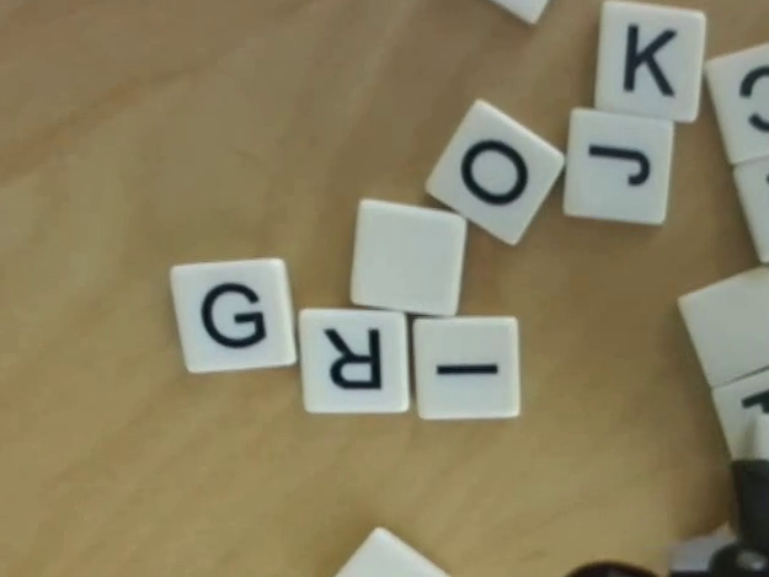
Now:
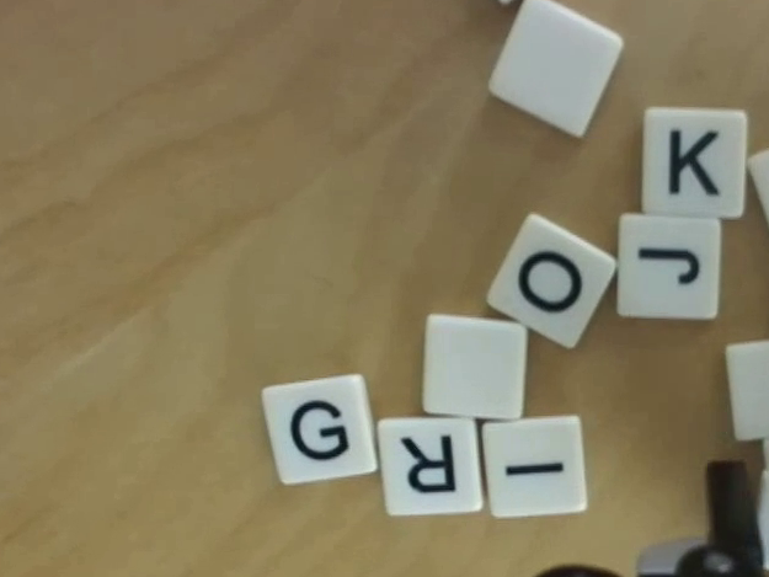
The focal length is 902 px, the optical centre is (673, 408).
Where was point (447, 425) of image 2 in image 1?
[375, 318]
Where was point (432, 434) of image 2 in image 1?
[359, 327]
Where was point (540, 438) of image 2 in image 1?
[475, 338]
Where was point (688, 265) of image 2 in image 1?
[638, 166]
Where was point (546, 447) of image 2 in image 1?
[481, 348]
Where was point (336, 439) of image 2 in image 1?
[252, 327]
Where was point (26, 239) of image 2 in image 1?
out of view
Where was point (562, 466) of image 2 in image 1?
[497, 369]
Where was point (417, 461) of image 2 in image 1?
[341, 355]
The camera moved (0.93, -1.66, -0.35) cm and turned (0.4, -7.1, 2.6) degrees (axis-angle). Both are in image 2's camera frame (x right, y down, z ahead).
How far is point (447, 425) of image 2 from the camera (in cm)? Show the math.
Same point in image 1: (375, 318)
Lens distortion: small
Corrected for the turn = (375, 318) rotated by (-0.4, 7.1, -2.6) degrees = (491, 338)
Parallax in y = 338 - 425 = -87 px
Pixels from centre = 338 - 408 = -70 px
Depth = (focal length × move down - pixels from centre × move ahead) / parallax = (902 × (-1.66) - (-70) × (-0.35)) / (-87) = (-1497.32 - 24.5) / (-87) = -1521.82 / (-87) = 17.5 cm
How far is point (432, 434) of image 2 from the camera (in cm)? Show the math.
Same point in image 1: (359, 327)
Lens distortion: small
Corrected for the turn = (359, 327) rotated by (-0.4, 7.1, -2.6) degrees = (477, 347)
Parallax in y = 347 - 434 = -87 px
Pixels from centre = 347 - 408 = -61 px
Depth = (focal length × move down - pixels from centre × move ahead) / parallax = (902 × (-1.66) - (-61) × (-0.35)) / (-87) = (-1497.32 - 21.35) / (-87) = -1518.67 / (-87) = 17.5 cm
